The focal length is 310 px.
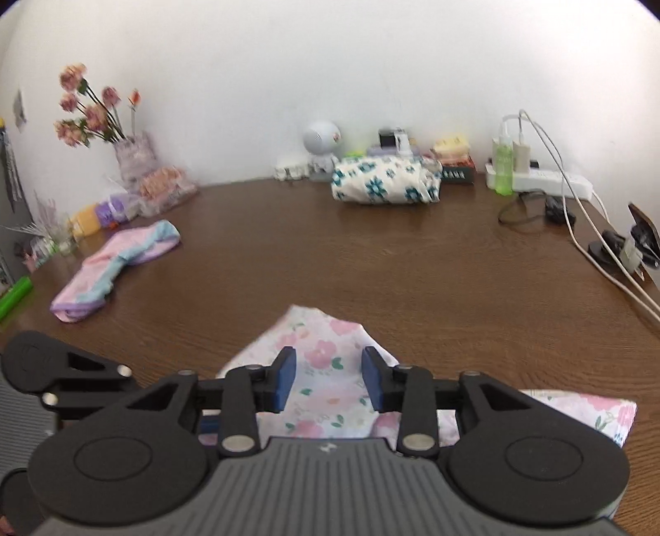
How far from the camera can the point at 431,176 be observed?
46.5 cm

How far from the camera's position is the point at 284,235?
443 mm

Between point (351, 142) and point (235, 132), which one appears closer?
point (351, 142)

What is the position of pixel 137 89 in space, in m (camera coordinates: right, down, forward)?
(-0.657, -0.649, 0.751)

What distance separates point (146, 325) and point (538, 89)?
779 mm

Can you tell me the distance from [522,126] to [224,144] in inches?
29.76

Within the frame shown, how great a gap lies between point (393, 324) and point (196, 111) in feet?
2.764

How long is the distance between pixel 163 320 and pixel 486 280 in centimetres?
35.3

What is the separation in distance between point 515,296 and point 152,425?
0.294 meters

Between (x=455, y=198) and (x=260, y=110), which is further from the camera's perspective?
(x=260, y=110)

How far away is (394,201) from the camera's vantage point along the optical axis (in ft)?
1.495

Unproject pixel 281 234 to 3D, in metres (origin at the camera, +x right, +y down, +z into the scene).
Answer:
(-0.071, -0.066, 0.448)

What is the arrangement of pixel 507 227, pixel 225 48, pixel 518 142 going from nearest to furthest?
pixel 507 227, pixel 518 142, pixel 225 48

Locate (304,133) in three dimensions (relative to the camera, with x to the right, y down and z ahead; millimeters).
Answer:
(-56, -318, 620)

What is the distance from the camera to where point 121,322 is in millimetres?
322

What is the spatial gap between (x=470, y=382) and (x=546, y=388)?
150 millimetres

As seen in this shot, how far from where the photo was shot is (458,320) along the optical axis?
24.5 cm

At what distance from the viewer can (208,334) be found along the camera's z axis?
0.925 ft

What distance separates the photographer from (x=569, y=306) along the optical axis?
226mm

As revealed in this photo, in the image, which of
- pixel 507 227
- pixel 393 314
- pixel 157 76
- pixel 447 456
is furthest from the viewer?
pixel 157 76

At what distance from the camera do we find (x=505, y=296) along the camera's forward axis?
0.843 ft

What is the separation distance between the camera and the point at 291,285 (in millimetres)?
332

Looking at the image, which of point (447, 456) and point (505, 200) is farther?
point (505, 200)
